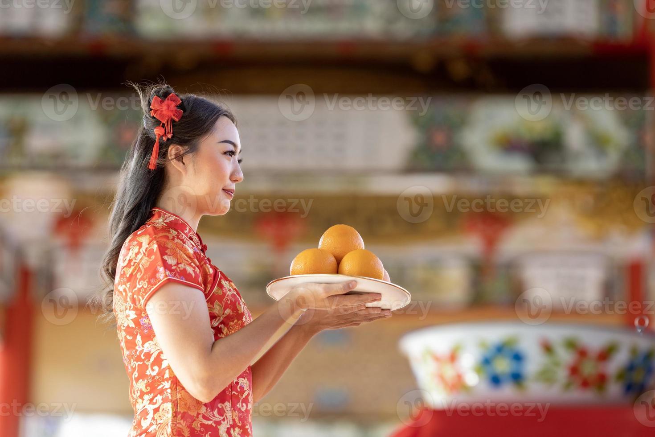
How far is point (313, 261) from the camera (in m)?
3.929
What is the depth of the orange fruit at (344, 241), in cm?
402.4
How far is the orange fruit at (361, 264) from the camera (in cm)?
389.9
